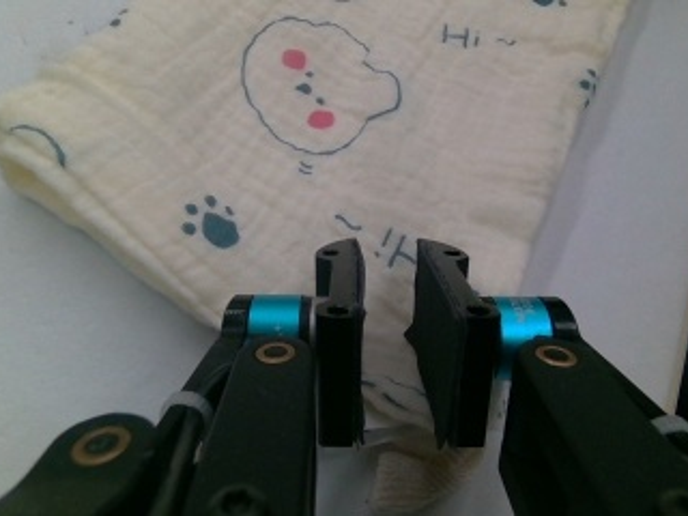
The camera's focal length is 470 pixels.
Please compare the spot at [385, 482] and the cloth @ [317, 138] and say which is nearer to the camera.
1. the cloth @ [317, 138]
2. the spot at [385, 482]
2
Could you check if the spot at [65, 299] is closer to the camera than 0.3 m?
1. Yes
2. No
1
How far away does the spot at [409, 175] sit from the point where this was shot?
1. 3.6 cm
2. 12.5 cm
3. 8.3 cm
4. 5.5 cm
2
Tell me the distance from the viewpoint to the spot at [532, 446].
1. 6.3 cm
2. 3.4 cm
1
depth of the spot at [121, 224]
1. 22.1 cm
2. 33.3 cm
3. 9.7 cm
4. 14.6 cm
3
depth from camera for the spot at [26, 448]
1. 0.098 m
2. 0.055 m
1
